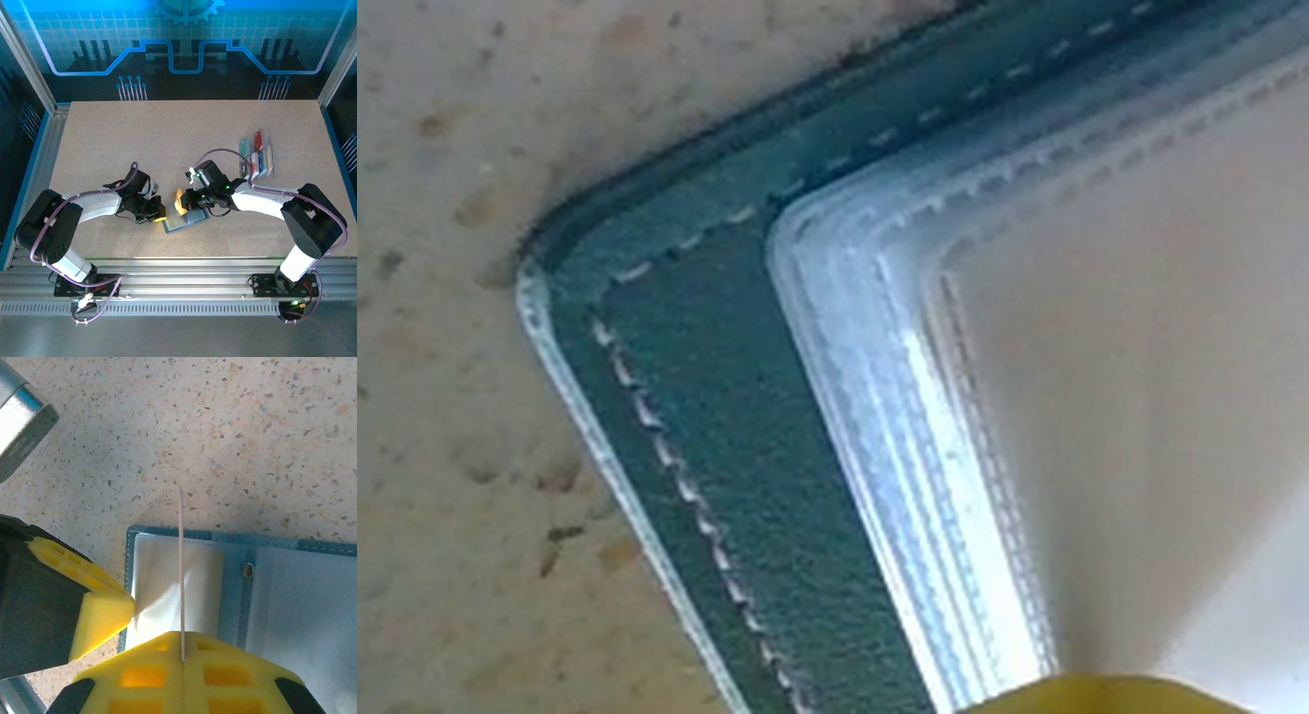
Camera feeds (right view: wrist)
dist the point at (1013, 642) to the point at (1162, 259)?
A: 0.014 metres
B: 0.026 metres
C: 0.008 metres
B
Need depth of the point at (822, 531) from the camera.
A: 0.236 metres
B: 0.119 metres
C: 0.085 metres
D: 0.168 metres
C
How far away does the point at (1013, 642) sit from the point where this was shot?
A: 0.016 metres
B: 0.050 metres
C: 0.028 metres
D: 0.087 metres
D
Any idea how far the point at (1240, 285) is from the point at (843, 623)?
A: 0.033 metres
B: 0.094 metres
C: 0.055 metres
A
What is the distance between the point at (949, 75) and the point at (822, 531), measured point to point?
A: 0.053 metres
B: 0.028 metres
B
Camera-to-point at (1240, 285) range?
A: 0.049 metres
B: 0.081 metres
B
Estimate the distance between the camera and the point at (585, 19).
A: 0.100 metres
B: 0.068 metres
B
